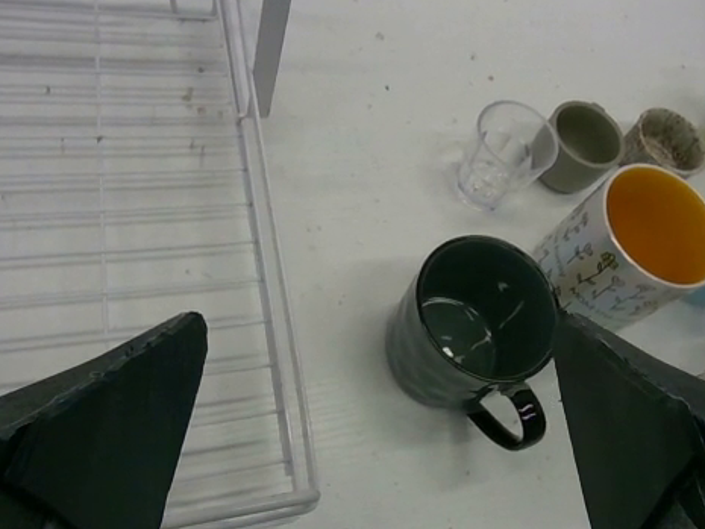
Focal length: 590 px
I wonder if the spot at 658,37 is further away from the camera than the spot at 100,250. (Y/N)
Y
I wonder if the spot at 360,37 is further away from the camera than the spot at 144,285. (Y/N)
Y
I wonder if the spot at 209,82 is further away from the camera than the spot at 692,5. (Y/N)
N
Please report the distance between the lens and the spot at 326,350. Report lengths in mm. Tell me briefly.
About 397 millimeters.
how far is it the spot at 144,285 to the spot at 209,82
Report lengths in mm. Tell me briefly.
About 177 millimeters, straight-line.
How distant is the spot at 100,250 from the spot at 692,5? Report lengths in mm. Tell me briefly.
700 millimeters or so.
